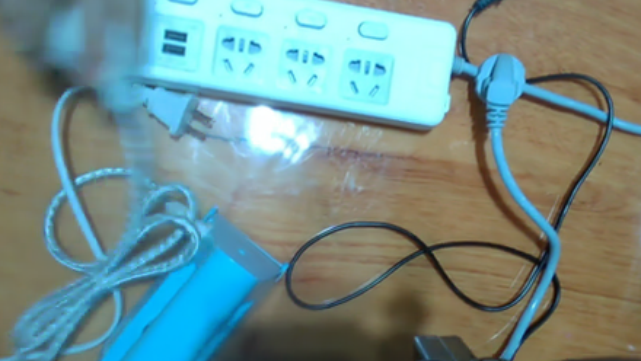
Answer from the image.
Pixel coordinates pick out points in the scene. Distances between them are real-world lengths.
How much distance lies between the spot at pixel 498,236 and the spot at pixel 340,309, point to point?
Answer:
It's about 12.8 cm.
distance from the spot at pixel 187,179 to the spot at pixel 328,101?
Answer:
That's roughly 11.2 cm.
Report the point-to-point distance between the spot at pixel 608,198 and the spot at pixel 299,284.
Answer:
They're about 23.9 cm apart.
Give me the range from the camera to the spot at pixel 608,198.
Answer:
Roughly 49.2 cm from the viewpoint.
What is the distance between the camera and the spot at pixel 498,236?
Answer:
Its depth is about 48.0 cm.
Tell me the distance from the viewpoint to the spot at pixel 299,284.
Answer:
Its depth is about 46.4 cm.
